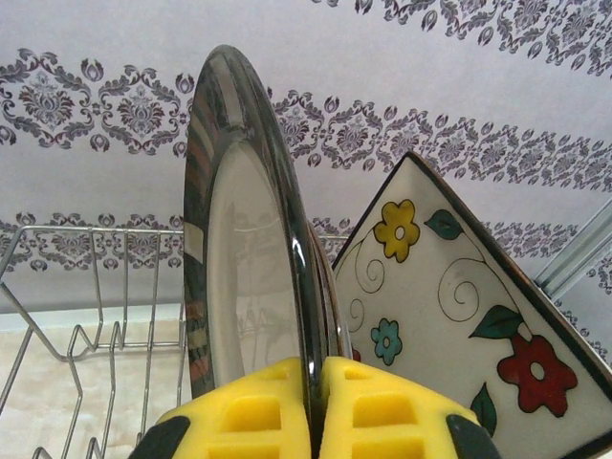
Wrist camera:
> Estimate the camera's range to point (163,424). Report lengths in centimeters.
6.0
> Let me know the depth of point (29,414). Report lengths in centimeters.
29.4
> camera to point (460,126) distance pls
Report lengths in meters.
0.374
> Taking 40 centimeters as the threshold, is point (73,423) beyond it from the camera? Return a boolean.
False
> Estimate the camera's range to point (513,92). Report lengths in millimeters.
362
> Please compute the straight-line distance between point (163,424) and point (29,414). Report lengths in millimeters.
325
